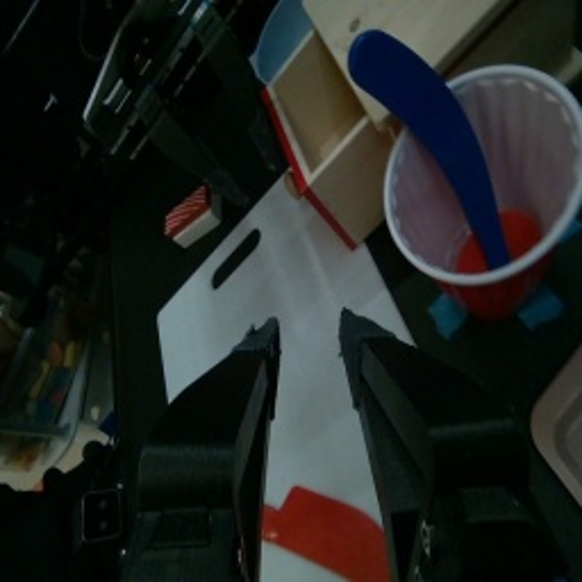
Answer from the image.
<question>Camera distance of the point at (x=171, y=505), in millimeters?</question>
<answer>70 millimeters or so.</answer>
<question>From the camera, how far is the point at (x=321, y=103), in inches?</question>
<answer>Its depth is about 15.1 inches.</answer>
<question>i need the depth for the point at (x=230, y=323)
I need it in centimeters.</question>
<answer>It's about 41.2 centimeters away.</answer>
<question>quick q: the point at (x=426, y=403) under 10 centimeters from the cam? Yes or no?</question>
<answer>yes</answer>
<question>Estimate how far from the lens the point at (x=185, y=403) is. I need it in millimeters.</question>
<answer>That's 84 millimeters.</answer>
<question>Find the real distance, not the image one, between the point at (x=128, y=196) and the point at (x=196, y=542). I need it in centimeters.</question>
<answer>About 66.7 centimeters, straight-line.</answer>
